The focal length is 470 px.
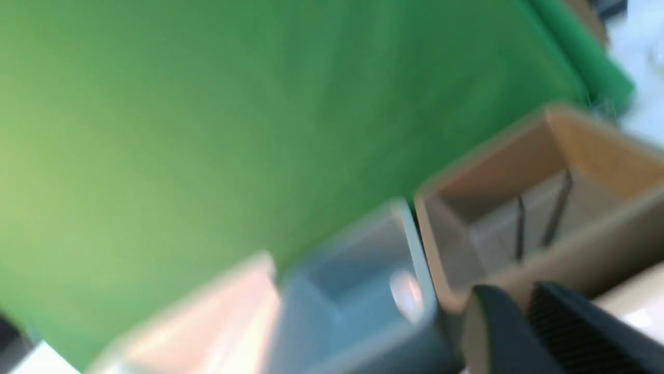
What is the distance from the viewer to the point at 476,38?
590mm

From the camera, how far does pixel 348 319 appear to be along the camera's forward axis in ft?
2.274

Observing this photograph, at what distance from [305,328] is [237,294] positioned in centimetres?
17.0

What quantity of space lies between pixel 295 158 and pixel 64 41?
35.0cm

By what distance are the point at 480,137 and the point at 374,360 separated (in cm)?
34.7

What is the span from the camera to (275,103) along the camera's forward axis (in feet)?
2.135

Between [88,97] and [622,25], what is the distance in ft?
2.901

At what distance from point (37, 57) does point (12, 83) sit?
0.202 feet

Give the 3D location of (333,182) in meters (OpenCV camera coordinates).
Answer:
(-0.012, -0.020, 0.695)

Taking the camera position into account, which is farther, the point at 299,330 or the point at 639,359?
the point at 299,330

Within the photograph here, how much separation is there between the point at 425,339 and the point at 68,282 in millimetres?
679

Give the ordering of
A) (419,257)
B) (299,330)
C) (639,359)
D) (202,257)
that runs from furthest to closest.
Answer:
(202,257) > (299,330) > (419,257) > (639,359)

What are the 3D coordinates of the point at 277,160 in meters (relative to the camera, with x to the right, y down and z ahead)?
(-0.094, -0.051, 0.688)

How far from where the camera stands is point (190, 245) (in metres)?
0.770

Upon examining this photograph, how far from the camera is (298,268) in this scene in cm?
70.5

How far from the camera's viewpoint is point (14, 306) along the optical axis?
866 mm

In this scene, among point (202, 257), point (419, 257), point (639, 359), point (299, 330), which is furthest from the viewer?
point (202, 257)

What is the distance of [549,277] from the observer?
394mm

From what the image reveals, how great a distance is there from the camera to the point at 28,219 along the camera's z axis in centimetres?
77.6

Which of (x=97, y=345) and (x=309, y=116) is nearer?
(x=309, y=116)

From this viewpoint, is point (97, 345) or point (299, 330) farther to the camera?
point (97, 345)

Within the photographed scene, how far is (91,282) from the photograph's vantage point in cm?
82.4

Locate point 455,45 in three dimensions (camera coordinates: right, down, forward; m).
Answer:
(0.143, -0.189, 0.596)
